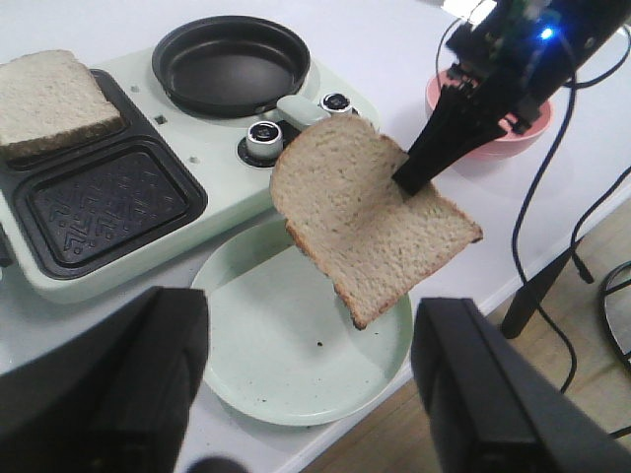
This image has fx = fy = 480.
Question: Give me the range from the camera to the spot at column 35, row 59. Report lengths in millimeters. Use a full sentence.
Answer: The spot at column 35, row 59 appears at a camera distance of 485 millimeters.

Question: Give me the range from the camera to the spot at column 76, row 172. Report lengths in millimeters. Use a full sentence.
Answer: The spot at column 76, row 172 appears at a camera distance of 436 millimeters.

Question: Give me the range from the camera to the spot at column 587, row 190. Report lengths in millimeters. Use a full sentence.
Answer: The spot at column 587, row 190 appears at a camera distance of 520 millimeters.

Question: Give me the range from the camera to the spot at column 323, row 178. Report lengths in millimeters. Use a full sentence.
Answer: The spot at column 323, row 178 appears at a camera distance of 336 millimeters.

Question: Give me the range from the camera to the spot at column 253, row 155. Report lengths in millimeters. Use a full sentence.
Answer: The spot at column 253, row 155 appears at a camera distance of 441 millimeters.

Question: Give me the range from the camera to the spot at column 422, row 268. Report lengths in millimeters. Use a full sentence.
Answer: The spot at column 422, row 268 appears at a camera distance of 317 millimeters.

